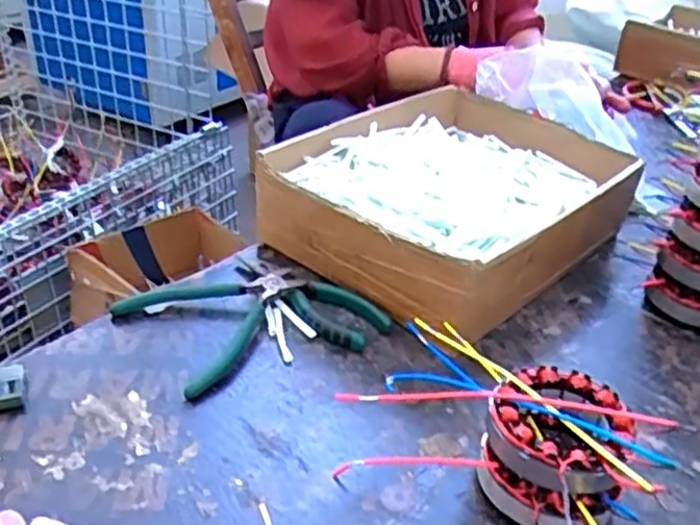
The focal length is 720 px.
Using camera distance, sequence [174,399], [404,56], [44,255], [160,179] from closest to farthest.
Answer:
[174,399] < [404,56] < [44,255] < [160,179]

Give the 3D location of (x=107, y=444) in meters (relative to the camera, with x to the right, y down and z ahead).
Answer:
(-0.157, 0.118, 0.464)

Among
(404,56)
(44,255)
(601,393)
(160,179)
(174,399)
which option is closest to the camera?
(601,393)

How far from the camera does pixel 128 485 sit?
0.44m

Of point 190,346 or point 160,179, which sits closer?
point 190,346

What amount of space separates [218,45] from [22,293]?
0.95 meters

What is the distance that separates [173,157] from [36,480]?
1.00 metres

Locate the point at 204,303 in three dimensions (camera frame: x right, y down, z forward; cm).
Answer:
(-11.9, 3.4, 58.7)

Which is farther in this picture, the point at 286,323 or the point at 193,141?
the point at 193,141

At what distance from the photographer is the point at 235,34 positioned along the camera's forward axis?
4.146 feet

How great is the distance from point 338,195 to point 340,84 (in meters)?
0.47

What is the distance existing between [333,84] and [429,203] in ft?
1.60

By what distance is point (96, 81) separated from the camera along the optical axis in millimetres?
1525

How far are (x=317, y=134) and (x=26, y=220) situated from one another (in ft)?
2.25

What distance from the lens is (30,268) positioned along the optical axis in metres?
1.13

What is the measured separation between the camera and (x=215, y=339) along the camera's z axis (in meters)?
0.56

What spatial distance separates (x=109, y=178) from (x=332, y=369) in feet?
2.79

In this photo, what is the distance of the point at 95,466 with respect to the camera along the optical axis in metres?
0.45

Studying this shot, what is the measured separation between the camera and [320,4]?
1.04 m

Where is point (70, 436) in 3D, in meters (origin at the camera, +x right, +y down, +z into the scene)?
(-0.180, 0.113, 0.463)

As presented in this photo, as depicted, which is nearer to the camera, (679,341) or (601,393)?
(601,393)

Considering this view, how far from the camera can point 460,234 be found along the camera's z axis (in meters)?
0.59

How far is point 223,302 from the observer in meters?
0.59
